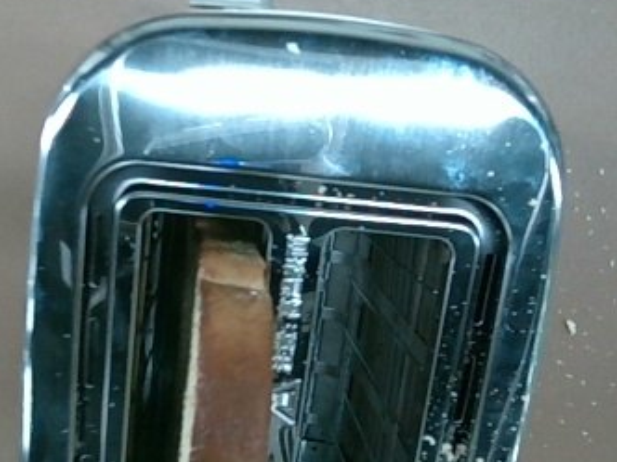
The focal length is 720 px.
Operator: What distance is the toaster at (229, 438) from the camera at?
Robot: ~164 millimetres
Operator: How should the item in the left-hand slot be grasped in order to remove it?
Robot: Gently, by its exposed top edge.
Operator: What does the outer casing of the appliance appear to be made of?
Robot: Polished metal.
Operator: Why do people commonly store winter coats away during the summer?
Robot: Warm weather makes them unnecessary, and storing them frees space for lighter clothing.
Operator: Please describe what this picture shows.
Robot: The picture shows a shiny two-slot toaster from above, with a piece of bread in the left slot, the right slot empty, and crumbs scattered on and around it.
